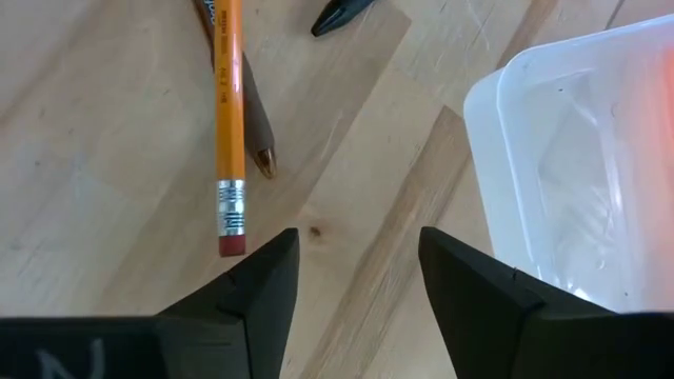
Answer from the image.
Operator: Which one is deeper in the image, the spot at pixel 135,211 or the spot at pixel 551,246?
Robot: spot at pixel 551,246
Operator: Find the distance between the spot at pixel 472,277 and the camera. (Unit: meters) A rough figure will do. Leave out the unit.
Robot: 0.08
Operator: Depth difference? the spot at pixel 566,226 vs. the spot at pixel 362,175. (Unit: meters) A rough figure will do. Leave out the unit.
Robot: 0.03
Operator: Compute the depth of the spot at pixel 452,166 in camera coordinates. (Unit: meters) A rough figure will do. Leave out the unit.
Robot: 0.15
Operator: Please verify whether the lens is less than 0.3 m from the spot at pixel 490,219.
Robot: Yes.
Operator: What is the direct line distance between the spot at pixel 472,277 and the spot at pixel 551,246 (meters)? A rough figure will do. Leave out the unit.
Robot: 0.11
